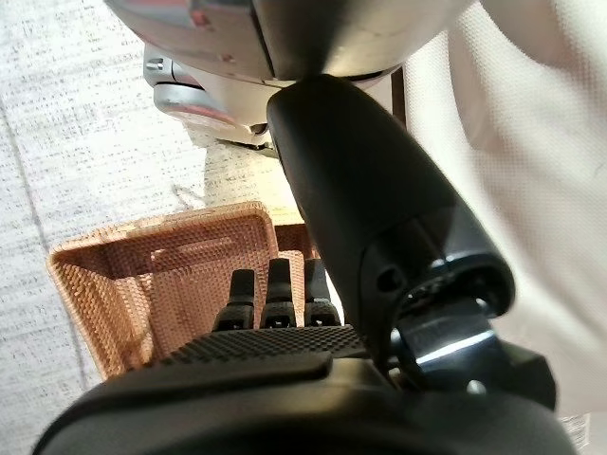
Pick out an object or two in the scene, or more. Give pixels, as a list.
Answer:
- brown woven basket (142,275)

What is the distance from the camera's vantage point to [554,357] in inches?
11.93

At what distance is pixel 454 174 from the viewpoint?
31.1cm
